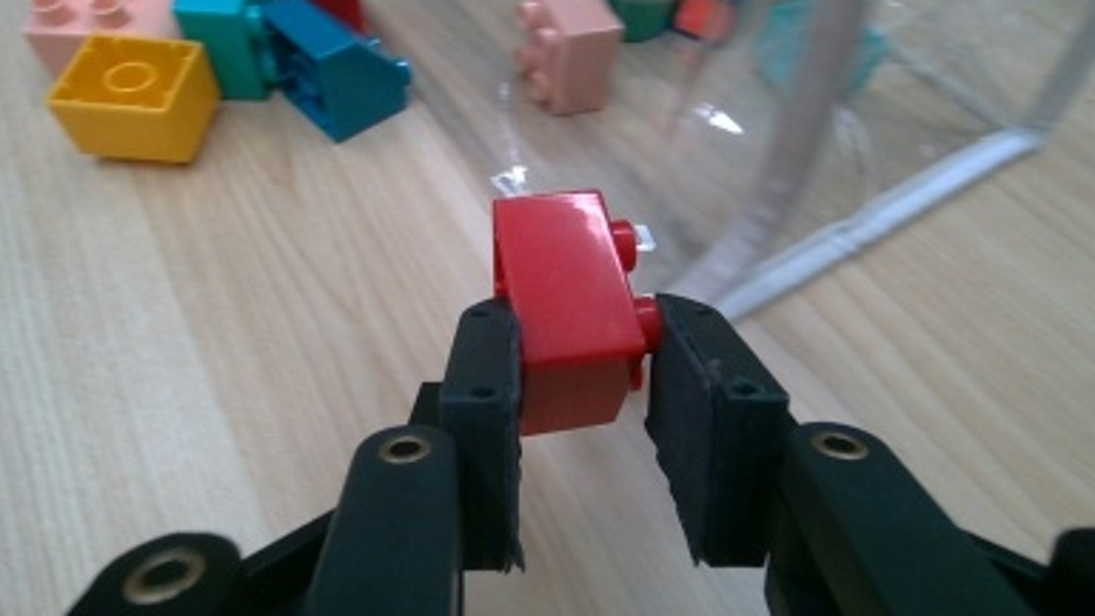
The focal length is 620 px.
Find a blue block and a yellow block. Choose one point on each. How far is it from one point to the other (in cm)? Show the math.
Blue block: pixel (346, 81), depth ≈ 18.4 cm
Yellow block: pixel (129, 101), depth ≈ 17.5 cm
Offset across the image ≈ 5.9 cm
Depth offset = 18.4 - 17.5 = 0.9 cm
Distance = √(offset across the image² + depth offset²) = √(5.9² + 0.9²) = 6.0 cm
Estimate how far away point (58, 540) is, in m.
0.13
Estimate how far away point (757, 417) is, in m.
0.07
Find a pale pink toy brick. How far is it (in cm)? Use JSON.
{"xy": [568, 52], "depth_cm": 19.3}
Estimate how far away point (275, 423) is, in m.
0.15
